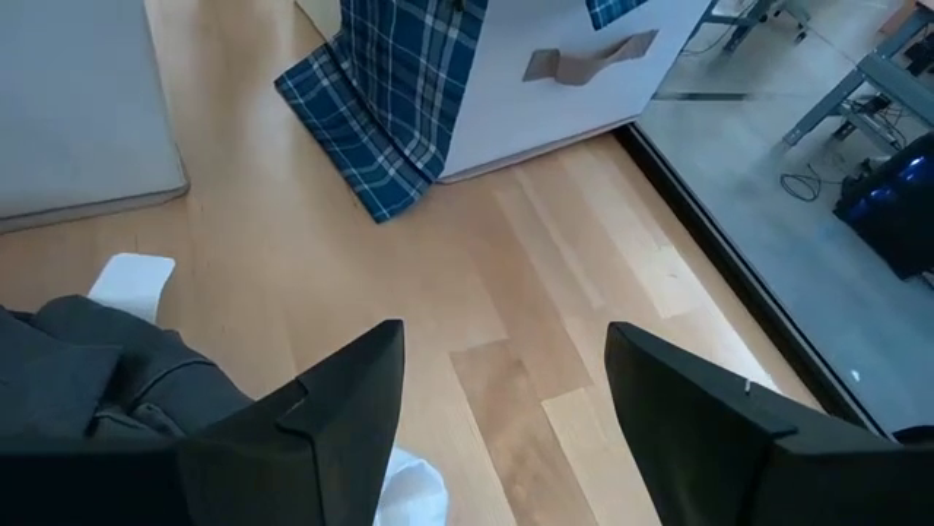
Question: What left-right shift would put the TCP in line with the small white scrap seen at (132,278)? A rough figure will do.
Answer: Best guess: 203 mm to the left.

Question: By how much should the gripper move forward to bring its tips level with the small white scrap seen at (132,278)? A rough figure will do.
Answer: 152 mm ahead.

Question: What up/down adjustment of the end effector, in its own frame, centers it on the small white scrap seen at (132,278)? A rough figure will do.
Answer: Shift 48 mm down.

